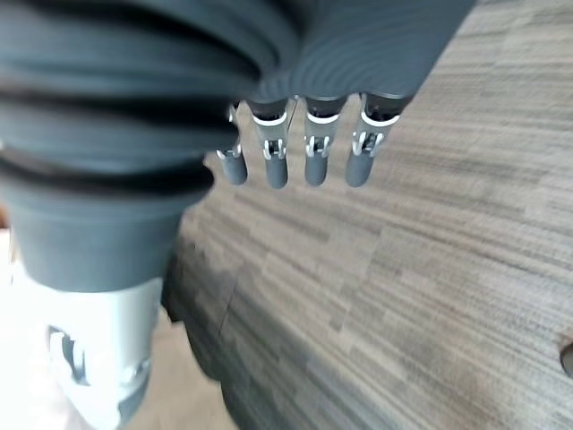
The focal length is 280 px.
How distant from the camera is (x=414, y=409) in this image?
0.538 meters

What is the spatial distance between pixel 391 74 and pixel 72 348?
0.142m

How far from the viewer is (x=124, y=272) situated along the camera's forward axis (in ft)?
0.260

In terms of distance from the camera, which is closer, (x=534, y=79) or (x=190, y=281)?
(x=534, y=79)

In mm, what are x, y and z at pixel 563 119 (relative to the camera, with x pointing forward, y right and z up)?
(442, 464, 179)

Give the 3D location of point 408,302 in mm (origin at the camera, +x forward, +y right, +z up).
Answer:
(569, 272, -144)

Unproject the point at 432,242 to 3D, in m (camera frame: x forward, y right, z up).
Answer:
(0.553, 0.312, -0.022)

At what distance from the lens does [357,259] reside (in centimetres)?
65.7

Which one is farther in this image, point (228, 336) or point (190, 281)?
point (190, 281)

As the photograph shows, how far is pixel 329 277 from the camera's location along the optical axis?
70.2 cm

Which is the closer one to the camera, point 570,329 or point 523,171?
point 570,329

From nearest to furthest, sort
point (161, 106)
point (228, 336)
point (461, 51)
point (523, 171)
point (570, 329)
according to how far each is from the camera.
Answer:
point (161, 106) < point (570, 329) < point (523, 171) < point (461, 51) < point (228, 336)

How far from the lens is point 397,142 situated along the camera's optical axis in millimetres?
626

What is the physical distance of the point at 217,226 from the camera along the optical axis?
1.059 metres

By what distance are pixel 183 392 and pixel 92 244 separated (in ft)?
1.930

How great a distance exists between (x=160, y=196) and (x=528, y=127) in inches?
24.95

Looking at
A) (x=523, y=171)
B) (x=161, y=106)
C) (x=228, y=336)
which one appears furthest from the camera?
(x=228, y=336)

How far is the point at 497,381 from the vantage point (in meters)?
0.460

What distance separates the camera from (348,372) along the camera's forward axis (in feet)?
2.084

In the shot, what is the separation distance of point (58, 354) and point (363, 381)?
0.634 meters

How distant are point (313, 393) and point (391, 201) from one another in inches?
19.44

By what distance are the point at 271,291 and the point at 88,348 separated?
29.10 inches

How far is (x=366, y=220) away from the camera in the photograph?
653 mm
